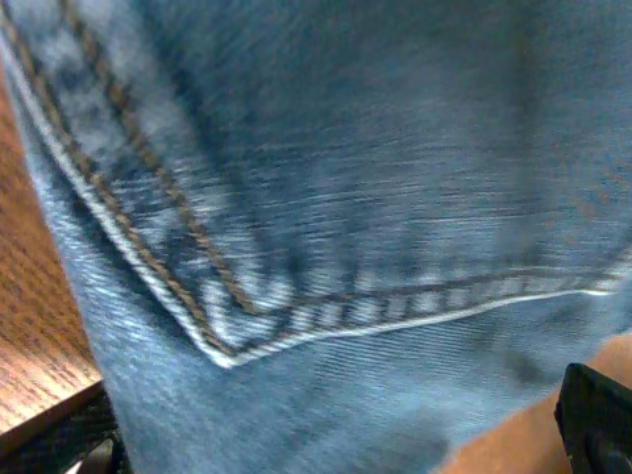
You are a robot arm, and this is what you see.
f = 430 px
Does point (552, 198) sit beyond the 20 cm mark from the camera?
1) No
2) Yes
1
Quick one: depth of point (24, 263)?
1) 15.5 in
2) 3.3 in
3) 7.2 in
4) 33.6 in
2
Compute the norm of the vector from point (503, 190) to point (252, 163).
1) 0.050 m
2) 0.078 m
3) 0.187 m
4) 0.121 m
2
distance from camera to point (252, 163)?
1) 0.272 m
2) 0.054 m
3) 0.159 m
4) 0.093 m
4
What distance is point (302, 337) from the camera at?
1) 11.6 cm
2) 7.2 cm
1
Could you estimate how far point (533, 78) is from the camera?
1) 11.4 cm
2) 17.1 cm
1
